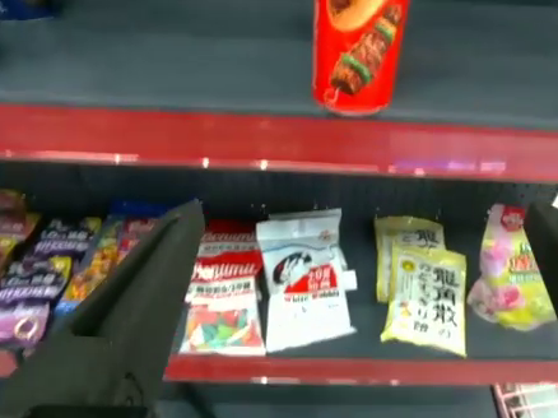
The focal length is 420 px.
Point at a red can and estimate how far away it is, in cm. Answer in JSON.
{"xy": [357, 51], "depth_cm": 28.8}
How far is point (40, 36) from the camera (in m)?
0.397
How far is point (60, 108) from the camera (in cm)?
31.6
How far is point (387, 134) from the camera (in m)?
0.325
